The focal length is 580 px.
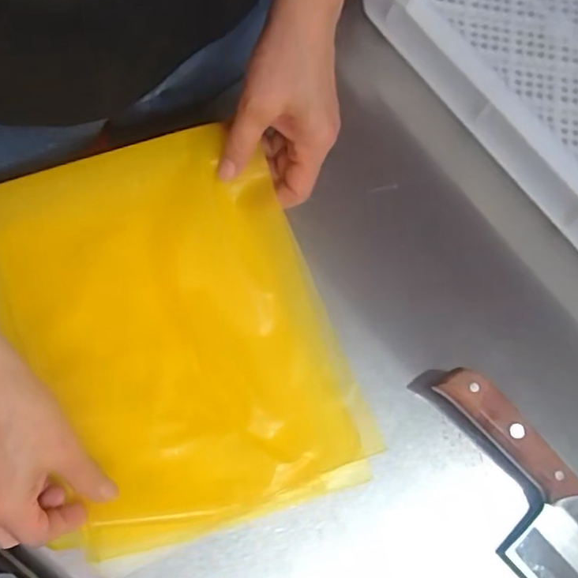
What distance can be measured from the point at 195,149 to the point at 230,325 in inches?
5.13

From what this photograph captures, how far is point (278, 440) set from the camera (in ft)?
1.32

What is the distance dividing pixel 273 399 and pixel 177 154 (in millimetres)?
192

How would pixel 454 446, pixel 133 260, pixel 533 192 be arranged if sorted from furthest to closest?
pixel 533 192
pixel 454 446
pixel 133 260

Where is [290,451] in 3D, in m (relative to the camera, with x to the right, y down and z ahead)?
(0.000, 0.115, 0.400)

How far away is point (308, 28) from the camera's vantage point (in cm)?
38.9

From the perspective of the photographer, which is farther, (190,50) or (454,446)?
(454,446)

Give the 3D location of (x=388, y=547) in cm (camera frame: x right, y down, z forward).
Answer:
(7.6, 20.2, 44.3)

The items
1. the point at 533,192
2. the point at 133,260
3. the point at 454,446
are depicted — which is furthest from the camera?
the point at 533,192

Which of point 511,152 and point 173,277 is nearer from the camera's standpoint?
point 173,277

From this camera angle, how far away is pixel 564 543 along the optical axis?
447 millimetres

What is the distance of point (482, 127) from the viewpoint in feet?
1.84

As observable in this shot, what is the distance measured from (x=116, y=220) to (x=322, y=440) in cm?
21.7

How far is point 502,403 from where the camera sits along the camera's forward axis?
1.501 ft

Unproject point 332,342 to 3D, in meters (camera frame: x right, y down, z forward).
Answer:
(0.030, 0.042, 0.437)

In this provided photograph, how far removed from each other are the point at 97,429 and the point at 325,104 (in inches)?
10.29

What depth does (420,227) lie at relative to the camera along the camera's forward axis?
528 millimetres

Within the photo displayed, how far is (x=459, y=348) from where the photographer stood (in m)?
0.49

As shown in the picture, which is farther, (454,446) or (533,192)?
(533,192)

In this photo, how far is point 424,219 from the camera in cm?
53.0

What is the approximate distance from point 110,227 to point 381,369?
0.25m

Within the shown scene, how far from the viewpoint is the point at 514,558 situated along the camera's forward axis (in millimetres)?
439

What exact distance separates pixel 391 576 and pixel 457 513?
0.07 m
